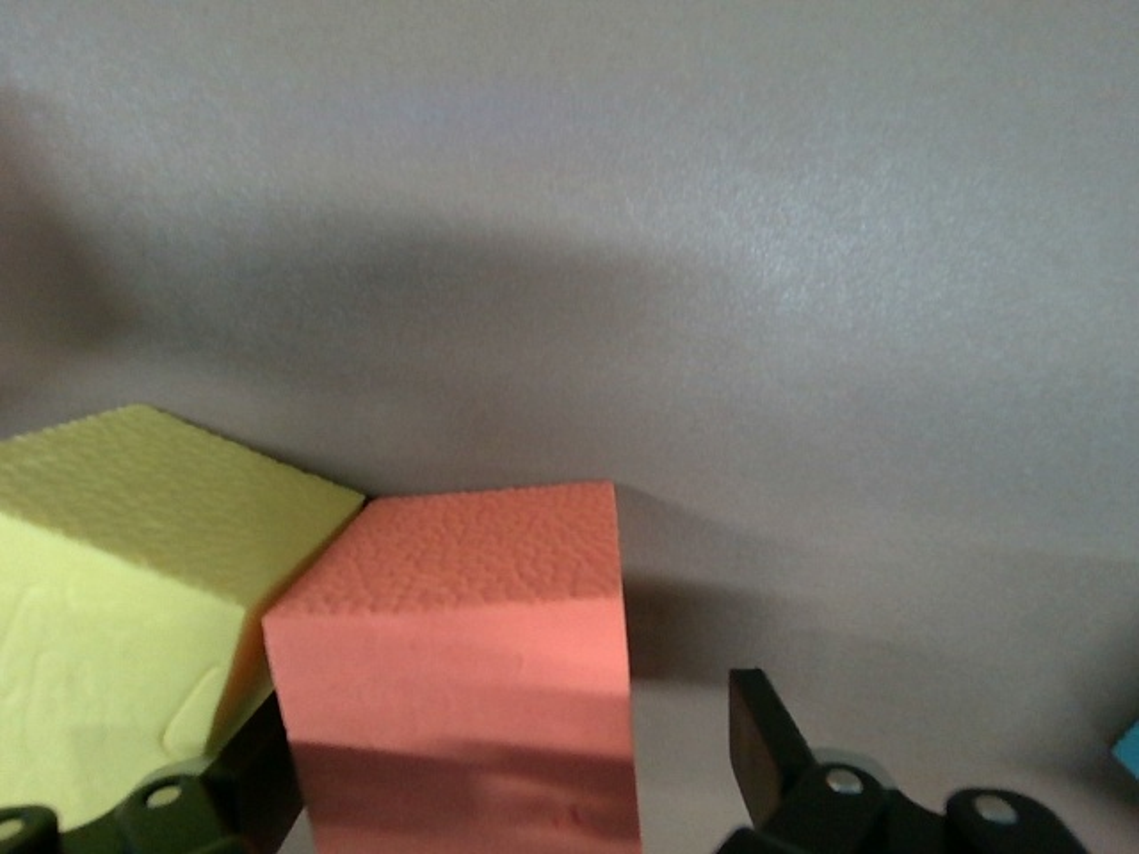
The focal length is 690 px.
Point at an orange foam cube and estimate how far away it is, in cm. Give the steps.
Position in the image: (472, 669)
Edges: (280, 693), (628, 667)
Apparent size = sqrt((628 - 280)^2 + (693 - 667)^2) = 349 px
Actual size ≈ 5.7 cm
Depth = focal length * actual size / apparent size = 690 * 5.7 / 349 = 11.3 cm
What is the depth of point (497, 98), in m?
0.146
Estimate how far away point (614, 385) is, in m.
0.159
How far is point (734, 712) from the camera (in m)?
0.144
